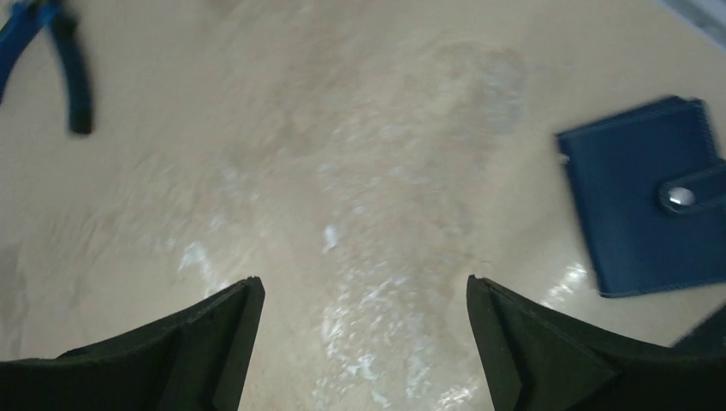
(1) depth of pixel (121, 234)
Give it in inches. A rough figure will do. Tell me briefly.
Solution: The depth of pixel (121, 234) is 13in.
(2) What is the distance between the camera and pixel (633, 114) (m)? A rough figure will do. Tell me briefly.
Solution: Pixel (633, 114) lies at roughly 0.22m from the camera.
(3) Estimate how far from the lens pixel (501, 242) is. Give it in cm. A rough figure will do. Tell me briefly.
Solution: The camera is separated from pixel (501, 242) by 25cm.
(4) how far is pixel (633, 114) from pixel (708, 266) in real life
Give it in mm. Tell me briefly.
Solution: Taking depth into account, pixel (708, 266) and pixel (633, 114) are 98mm apart.
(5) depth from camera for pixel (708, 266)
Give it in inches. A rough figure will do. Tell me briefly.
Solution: The distance from the camera to pixel (708, 266) is 8in.
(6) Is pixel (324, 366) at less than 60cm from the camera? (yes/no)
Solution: Yes
